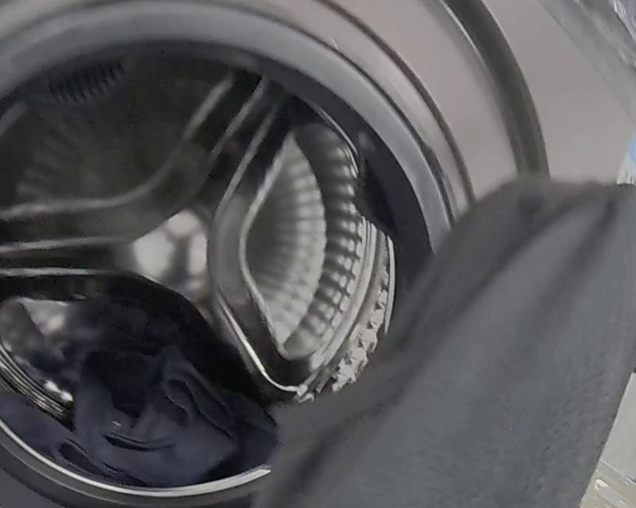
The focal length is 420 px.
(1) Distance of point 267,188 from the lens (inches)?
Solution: 19.4 in
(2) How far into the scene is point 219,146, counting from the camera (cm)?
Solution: 45.9 cm
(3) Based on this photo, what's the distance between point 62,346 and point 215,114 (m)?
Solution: 0.320 m
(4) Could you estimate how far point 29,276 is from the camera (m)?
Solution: 0.420 m
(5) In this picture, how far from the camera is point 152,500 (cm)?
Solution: 27.0 cm
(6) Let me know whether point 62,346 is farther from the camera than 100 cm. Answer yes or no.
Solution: no
